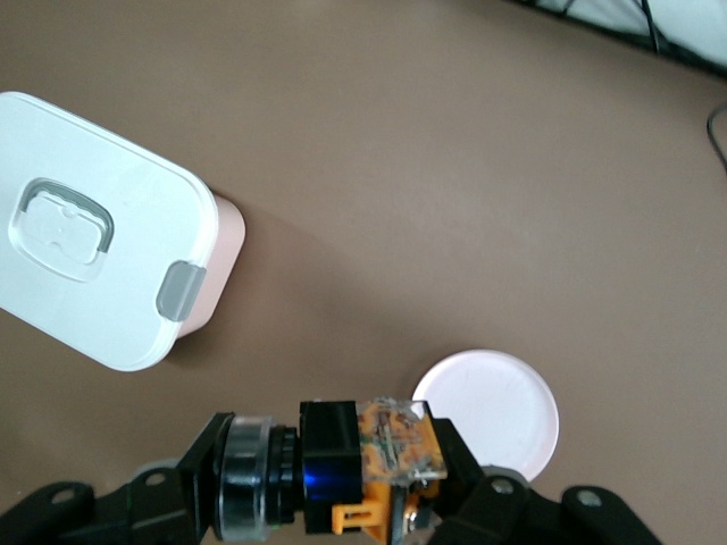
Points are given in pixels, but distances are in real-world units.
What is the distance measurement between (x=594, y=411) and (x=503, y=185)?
1.012 feet

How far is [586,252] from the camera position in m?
0.546

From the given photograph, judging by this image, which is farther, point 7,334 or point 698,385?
point 7,334

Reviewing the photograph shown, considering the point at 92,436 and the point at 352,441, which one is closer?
the point at 352,441

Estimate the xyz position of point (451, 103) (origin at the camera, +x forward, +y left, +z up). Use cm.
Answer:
(56.5, -11.0, 22.1)

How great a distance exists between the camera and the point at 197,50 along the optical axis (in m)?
0.619

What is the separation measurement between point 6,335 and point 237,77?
1.796 feet

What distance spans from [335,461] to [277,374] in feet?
1.715

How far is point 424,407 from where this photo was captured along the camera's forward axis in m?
0.145

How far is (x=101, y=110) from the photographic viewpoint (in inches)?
25.52

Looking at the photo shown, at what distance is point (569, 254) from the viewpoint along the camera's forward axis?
0.549 meters

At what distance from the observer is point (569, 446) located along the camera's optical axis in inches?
21.98

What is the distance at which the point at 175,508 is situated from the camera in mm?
99

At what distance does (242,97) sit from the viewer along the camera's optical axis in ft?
2.004

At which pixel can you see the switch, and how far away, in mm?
[392,443], 128 mm

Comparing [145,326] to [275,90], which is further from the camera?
[275,90]

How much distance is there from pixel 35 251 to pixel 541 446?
65.2cm

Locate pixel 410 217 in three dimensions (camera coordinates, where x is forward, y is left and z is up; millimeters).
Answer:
(579, -58, 75)
